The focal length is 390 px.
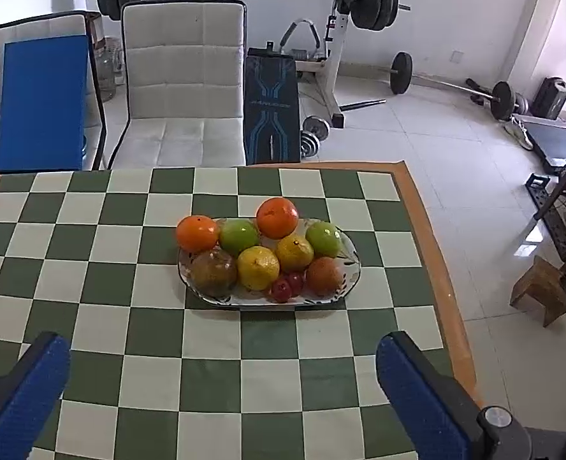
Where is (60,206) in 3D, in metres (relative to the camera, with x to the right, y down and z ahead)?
(-0.394, -0.042, 0.617)

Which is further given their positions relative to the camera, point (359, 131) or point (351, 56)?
point (351, 56)

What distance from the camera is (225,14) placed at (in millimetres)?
1065

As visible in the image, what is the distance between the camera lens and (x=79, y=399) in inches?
16.82

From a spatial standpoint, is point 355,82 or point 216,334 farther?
point 355,82

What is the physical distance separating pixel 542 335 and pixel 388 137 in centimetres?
133.9

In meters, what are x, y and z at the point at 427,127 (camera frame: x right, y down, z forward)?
(0.918, -0.627, 2.273)

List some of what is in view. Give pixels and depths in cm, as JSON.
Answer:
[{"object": "plate", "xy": [352, 280], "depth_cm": 58.7}]

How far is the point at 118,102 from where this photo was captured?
201.6 cm

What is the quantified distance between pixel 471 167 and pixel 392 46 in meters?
0.977

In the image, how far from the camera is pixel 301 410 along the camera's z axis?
0.475 metres

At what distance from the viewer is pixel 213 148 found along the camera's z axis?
121.0 centimetres

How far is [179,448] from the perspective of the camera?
0.419 m

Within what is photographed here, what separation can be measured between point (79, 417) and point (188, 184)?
43.9 cm

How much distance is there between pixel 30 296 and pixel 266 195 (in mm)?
437

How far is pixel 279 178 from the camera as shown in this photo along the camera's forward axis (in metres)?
0.732

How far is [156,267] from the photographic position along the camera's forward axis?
57.5 centimetres
